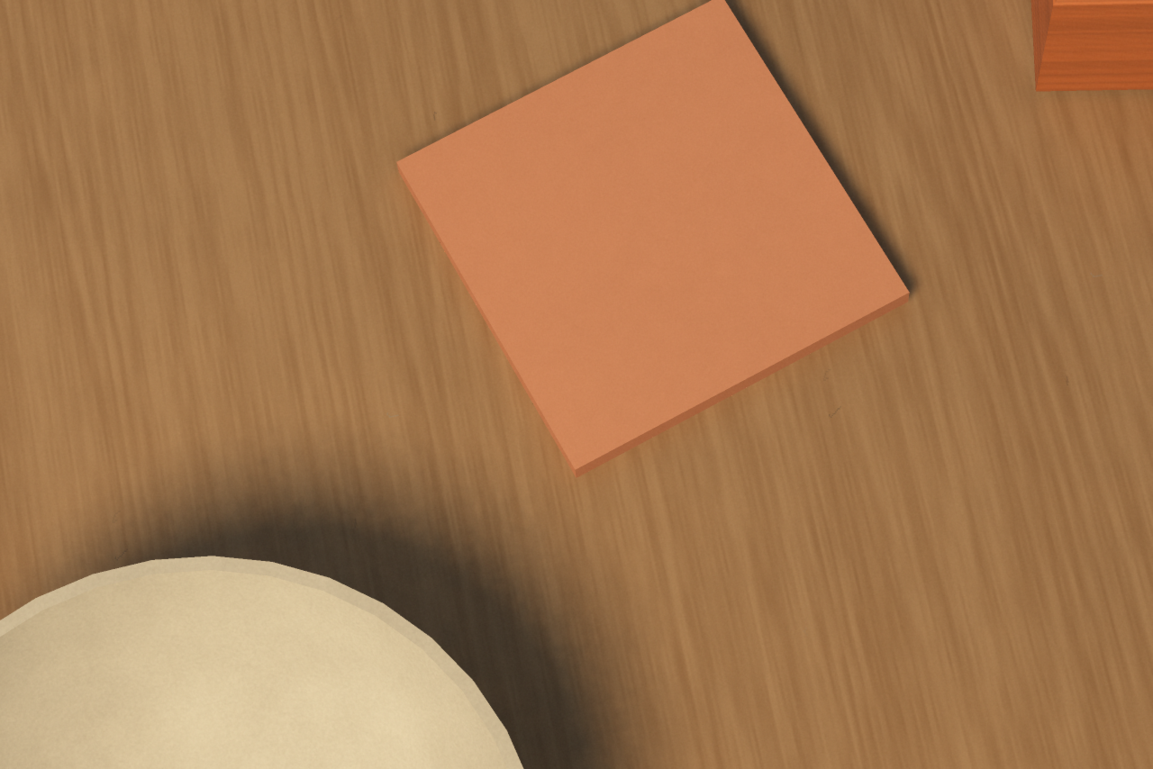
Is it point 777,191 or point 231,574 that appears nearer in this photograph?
point 231,574

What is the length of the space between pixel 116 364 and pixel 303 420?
0.044m

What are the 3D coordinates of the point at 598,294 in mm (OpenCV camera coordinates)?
(5, -20, 748)

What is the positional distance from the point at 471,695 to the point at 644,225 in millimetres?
128

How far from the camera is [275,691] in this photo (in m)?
0.709

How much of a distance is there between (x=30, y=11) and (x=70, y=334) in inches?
3.21

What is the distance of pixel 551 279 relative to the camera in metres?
0.750

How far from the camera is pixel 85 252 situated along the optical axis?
763mm

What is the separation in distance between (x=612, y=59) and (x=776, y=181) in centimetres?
4.8

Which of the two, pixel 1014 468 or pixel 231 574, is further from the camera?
pixel 1014 468

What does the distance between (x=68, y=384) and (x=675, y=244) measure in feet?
0.453

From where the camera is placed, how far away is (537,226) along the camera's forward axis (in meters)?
0.754

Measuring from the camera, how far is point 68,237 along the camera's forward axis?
764 millimetres

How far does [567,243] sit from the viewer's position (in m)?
0.752

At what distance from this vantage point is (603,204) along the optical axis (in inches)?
29.73

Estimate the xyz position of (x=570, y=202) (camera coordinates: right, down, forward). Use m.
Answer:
(-0.001, -0.041, 0.756)

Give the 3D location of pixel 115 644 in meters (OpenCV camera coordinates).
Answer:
(-0.096, 0.054, 0.702)

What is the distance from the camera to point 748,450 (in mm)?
740

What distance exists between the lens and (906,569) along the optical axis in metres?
0.729

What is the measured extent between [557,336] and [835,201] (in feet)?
0.227
